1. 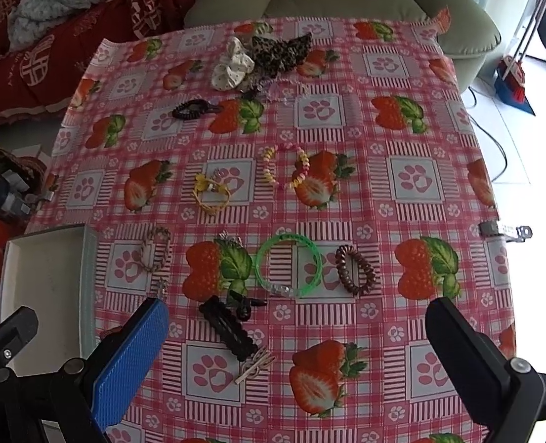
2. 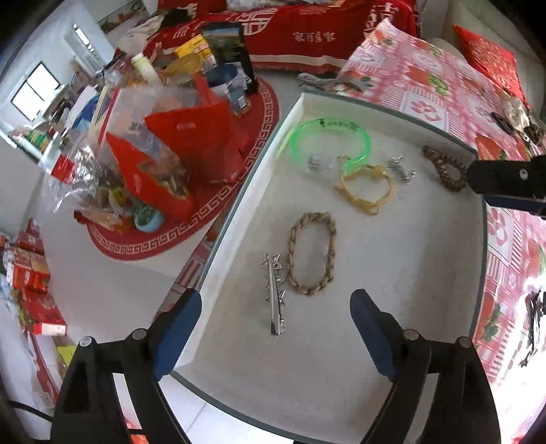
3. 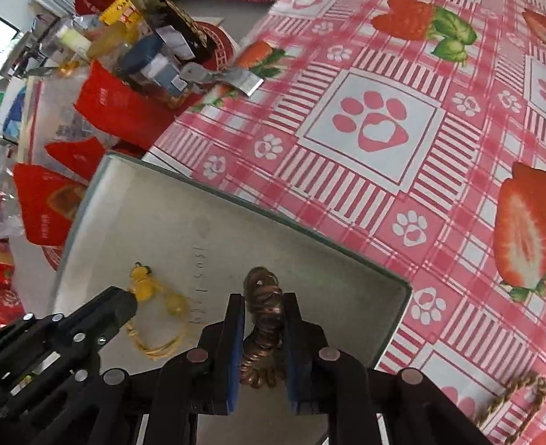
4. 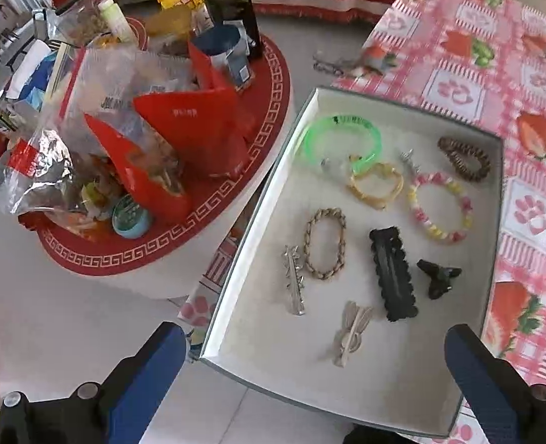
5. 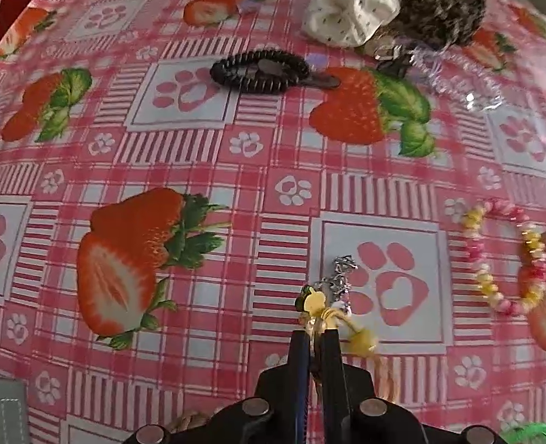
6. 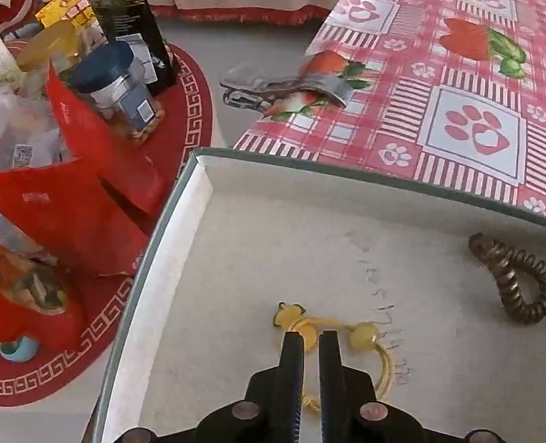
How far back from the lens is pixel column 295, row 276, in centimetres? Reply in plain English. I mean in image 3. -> Maybe 13 centimetres.
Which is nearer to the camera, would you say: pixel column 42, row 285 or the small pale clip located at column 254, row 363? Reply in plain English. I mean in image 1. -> It looks like the small pale clip located at column 254, row 363 is nearer.
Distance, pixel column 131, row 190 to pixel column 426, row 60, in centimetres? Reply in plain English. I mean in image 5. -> About 23 centimetres, straight-line.
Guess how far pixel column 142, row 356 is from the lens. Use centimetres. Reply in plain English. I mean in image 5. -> It's about 15 centimetres away.
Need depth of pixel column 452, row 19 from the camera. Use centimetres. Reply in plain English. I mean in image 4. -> Roughly 38 centimetres from the viewpoint.
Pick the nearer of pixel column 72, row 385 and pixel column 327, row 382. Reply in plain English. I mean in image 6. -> It looks like pixel column 327, row 382 is nearer.
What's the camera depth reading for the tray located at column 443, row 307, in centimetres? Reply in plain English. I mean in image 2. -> About 13 centimetres from the camera.
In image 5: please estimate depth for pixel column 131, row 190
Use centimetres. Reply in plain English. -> That's 19 centimetres.
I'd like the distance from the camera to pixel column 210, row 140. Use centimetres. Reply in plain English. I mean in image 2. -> I'd say 32 centimetres.
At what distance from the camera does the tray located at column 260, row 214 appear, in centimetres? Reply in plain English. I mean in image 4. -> I'd say 28 centimetres.
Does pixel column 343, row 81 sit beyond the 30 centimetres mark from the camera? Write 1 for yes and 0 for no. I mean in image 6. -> 0
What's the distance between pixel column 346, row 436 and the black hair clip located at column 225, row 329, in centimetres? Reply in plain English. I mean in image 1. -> About 18 centimetres.
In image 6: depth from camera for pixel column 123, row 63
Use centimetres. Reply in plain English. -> 41 centimetres from the camera.
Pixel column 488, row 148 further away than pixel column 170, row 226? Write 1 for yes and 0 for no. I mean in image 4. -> 0
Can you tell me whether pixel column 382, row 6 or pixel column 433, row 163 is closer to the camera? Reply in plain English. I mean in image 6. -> Pixel column 433, row 163, I think.
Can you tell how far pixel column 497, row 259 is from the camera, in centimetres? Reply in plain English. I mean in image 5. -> That's 17 centimetres.
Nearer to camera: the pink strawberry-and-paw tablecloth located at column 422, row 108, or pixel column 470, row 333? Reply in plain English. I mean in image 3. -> Pixel column 470, row 333, by the look of it.
